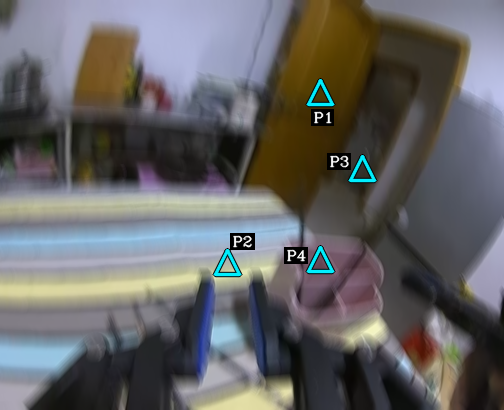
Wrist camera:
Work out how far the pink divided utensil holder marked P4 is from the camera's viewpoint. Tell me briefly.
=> 0.32 m, roughly.
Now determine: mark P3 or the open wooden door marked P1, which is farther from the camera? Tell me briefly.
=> It's mark P3.
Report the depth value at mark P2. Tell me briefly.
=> That's 0.42 m.
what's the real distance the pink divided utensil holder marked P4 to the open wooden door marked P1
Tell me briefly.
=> 1.55 m or so.
